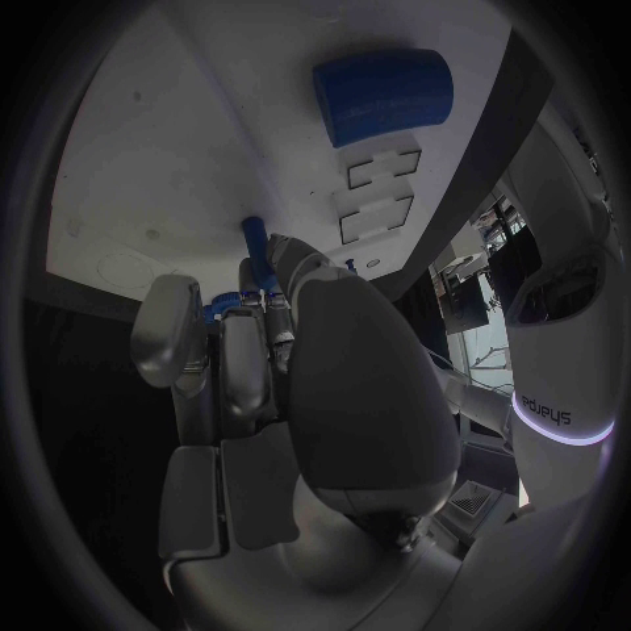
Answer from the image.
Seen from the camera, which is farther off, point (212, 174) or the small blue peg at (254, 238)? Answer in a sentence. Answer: That's the small blue peg at (254, 238).
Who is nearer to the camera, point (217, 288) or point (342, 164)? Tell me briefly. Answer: Point (342, 164), it seems.
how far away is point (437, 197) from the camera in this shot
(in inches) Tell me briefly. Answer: 6.1 in or so.
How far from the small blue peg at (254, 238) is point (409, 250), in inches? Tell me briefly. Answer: Just about 10.3 in.
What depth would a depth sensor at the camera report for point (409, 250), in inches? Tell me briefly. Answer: Looks like 10.5 in.
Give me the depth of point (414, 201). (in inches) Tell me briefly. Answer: Somewhere near 6.0 in.
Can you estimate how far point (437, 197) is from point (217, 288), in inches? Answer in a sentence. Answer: The distance is about 11.0 in.
